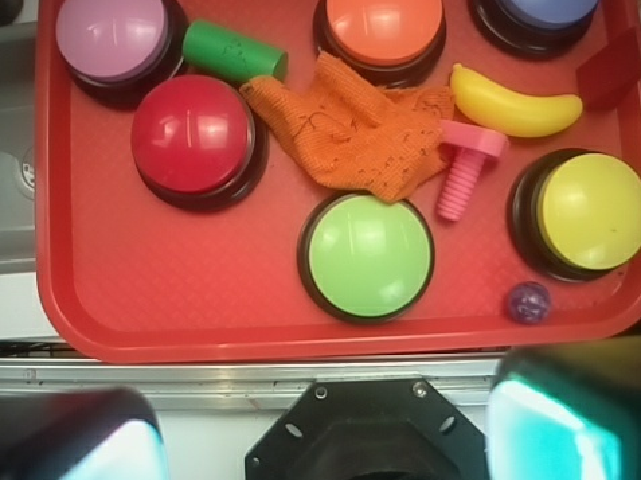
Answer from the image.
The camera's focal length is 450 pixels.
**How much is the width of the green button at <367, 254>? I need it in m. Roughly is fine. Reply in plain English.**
The width across the green button at <367, 254> works out to 0.08 meters.

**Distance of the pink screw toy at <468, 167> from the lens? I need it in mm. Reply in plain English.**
The distance from the camera to the pink screw toy at <468, 167> is 264 millimeters.

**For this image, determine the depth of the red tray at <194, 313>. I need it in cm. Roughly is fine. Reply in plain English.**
Seen from the camera, the red tray at <194, 313> lies at a depth of 28 centimeters.

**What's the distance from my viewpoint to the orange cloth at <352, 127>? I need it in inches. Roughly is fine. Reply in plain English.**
The distance from the camera to the orange cloth at <352, 127> is 10 inches.

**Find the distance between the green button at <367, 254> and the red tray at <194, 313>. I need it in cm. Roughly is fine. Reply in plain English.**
The green button at <367, 254> and the red tray at <194, 313> are 12 centimeters apart.

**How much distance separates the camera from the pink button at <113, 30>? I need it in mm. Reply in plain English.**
The distance between the lens and the pink button at <113, 30> is 252 millimeters.

